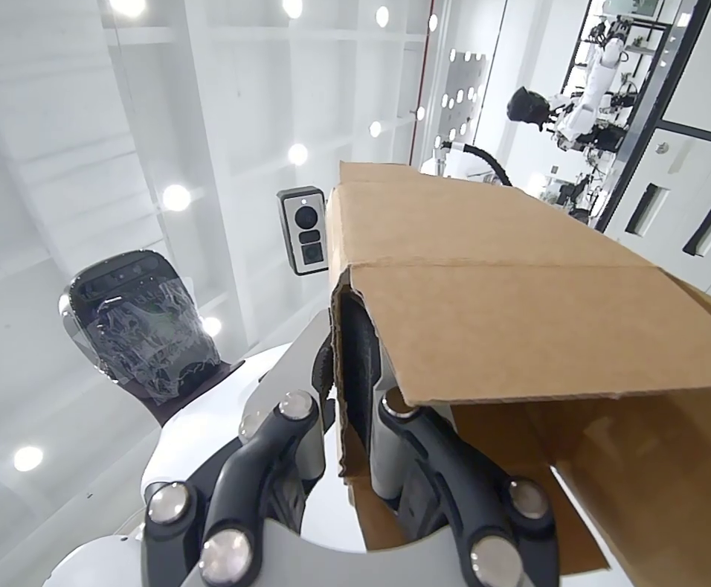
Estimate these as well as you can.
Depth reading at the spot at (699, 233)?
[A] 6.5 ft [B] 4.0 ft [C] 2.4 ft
[C]
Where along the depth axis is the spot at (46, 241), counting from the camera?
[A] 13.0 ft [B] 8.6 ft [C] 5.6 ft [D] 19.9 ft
[B]
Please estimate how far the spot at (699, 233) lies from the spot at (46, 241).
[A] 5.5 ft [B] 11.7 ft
[B]
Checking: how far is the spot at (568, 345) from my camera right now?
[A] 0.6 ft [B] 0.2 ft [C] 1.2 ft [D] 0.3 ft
[D]
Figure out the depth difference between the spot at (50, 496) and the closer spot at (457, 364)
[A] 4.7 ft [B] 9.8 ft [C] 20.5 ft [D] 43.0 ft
[B]
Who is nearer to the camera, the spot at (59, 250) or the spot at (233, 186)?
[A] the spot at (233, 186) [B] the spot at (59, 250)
[B]
